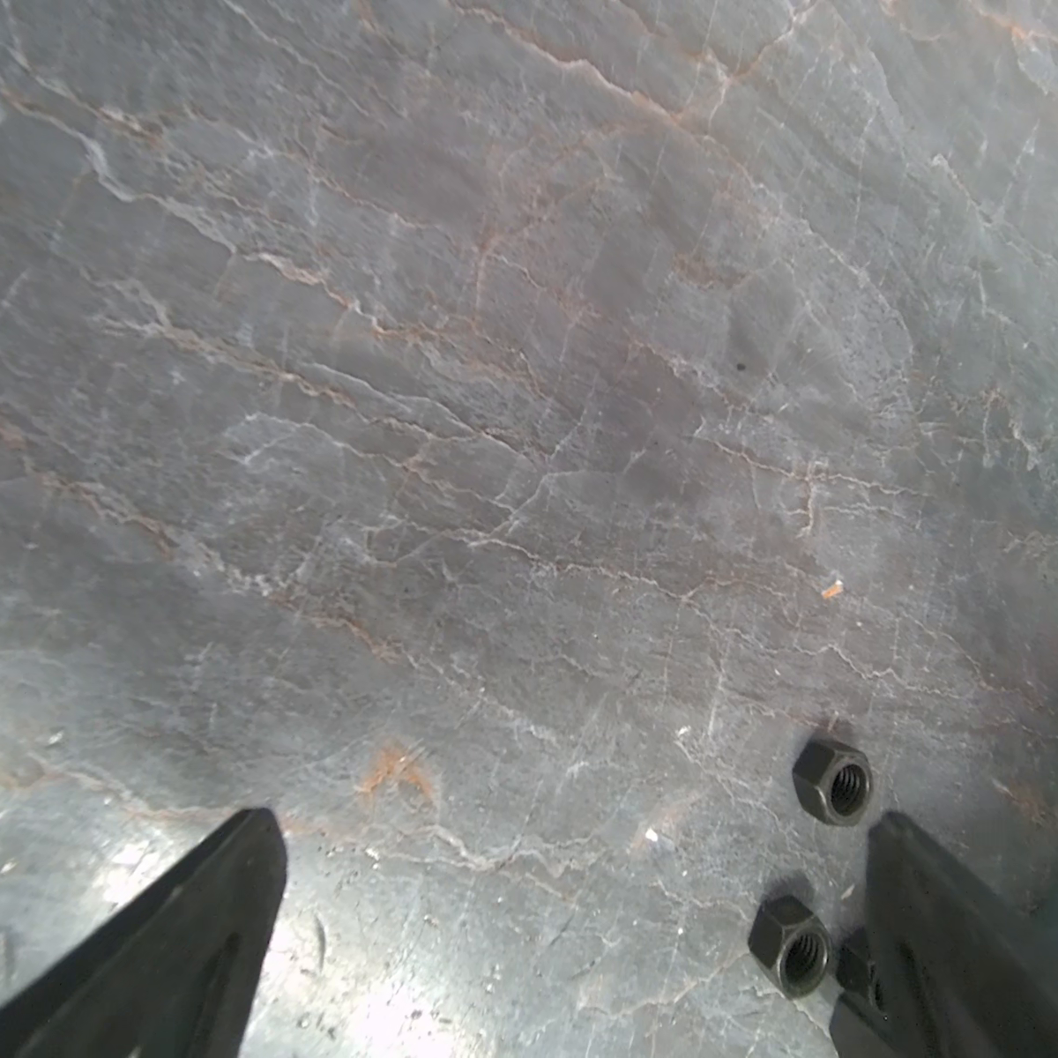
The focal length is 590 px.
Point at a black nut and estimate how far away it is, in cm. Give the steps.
Position in the image: (829, 777)
Opposite edges: (794, 766), (869, 798)
Apparent span = √((869 - 794)² + (798 - 766)²) = 82 px
Actual span ≈ 2.6 cm
Distance = focal length · actual span / apparent span = 590 · 2.6 / 82 = 18.7 cm
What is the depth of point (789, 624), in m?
0.183
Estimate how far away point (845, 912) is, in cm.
19.3
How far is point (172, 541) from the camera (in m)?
0.122
